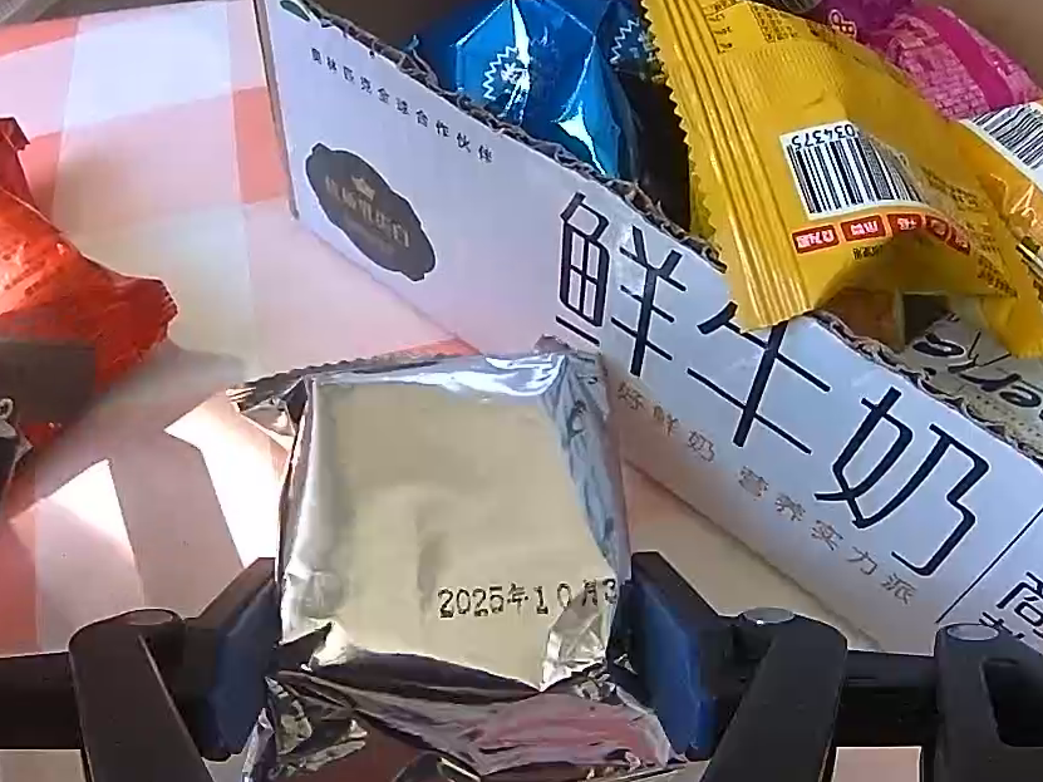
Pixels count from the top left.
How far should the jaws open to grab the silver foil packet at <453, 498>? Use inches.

The silver foil packet at <453, 498>: about 1.9 inches.

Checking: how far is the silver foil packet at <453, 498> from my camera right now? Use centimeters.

Roughly 12.9 centimeters.

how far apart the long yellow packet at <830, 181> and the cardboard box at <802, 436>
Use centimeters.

Roughly 4.1 centimeters.

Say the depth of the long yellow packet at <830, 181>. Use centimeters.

It's 13.2 centimeters away.

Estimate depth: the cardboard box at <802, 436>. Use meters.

Somewhere near 0.143 meters.

